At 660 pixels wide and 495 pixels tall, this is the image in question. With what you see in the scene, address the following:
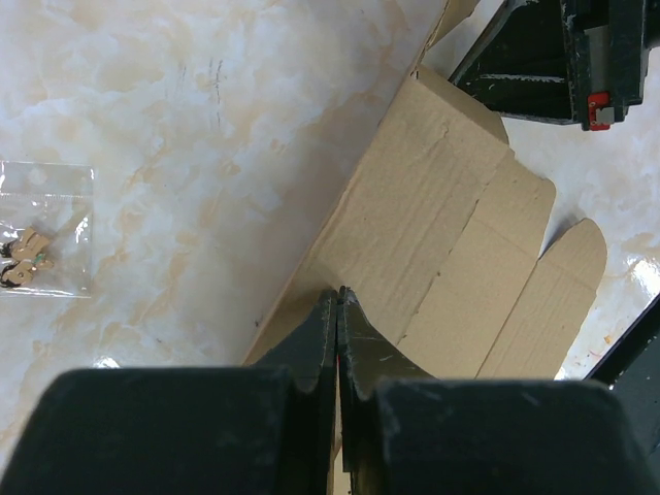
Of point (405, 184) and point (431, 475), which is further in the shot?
point (405, 184)

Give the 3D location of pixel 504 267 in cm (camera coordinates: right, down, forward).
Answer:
(11.2, 1.3, 26.5)

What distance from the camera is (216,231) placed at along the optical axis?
227mm

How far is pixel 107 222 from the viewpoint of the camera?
8.42 inches

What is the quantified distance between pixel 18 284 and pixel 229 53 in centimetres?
16.1

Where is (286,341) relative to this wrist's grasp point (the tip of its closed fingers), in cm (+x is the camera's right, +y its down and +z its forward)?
(-1.2, 0.3, -5.4)

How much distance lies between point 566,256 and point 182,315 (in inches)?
9.92

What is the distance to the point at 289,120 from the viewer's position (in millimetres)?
232

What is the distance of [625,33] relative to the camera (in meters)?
0.15

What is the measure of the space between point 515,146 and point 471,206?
0.442 feet

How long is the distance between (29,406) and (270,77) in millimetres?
221

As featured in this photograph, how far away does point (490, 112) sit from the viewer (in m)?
0.20

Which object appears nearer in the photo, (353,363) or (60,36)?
(353,363)

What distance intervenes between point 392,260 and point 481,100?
4.92 inches

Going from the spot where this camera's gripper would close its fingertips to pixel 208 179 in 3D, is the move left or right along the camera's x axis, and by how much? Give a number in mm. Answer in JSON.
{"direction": "left", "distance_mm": 71}

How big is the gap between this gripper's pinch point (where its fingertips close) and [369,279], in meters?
0.01

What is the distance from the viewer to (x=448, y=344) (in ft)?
0.85

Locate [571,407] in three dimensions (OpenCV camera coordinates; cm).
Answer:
(1.9, 1.3, 3.2)

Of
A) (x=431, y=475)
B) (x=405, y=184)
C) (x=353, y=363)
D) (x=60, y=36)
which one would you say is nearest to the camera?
(x=431, y=475)

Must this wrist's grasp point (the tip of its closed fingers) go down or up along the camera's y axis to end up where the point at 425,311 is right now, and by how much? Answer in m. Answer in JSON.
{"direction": "down", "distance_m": 0.021}

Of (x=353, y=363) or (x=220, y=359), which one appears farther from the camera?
(x=220, y=359)

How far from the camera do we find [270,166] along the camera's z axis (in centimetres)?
23.1

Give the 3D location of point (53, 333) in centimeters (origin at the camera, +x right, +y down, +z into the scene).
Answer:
(-15.0, 4.5, 21.1)

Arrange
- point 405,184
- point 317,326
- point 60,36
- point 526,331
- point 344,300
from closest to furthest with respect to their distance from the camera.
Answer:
point 317,326, point 344,300, point 405,184, point 60,36, point 526,331

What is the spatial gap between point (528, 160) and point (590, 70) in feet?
0.35

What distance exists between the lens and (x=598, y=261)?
0.922 feet

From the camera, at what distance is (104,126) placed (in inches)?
8.30
